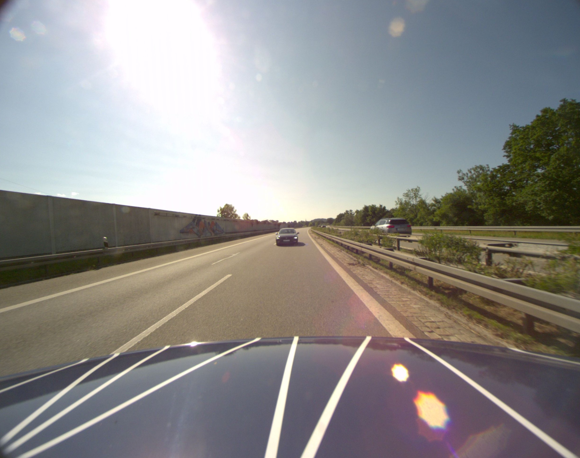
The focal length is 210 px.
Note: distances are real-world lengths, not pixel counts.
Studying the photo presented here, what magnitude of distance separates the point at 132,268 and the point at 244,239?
2113 cm

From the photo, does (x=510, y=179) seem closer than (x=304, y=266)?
No

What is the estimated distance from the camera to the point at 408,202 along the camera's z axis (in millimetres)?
76781

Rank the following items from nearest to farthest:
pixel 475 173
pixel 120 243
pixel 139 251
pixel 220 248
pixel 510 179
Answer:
pixel 139 251, pixel 120 243, pixel 220 248, pixel 510 179, pixel 475 173

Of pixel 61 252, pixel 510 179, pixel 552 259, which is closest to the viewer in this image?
pixel 552 259

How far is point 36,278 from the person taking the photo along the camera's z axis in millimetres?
7746

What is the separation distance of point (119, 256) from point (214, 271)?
8.05 m

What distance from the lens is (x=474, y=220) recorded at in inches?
1747

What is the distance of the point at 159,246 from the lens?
45.5ft

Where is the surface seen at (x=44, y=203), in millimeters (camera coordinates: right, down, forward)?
(-10525, -1089, 9539)

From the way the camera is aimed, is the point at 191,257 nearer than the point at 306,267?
No

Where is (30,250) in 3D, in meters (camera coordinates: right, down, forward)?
(-10.46, 0.87, 8.98)

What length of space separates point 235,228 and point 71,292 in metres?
29.4

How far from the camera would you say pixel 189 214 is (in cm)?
2159

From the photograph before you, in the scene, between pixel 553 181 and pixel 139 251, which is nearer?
pixel 139 251

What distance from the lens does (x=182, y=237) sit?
791 inches

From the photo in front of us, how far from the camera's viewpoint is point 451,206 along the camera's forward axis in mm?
46616

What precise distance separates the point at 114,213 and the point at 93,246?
2.23 metres

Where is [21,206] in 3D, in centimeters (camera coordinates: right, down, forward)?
(-1055, -88, 878)

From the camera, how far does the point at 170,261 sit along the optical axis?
11440 millimetres

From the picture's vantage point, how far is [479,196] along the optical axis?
4273cm

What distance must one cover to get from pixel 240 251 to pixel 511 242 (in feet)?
53.3

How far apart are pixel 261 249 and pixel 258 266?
6.64 meters
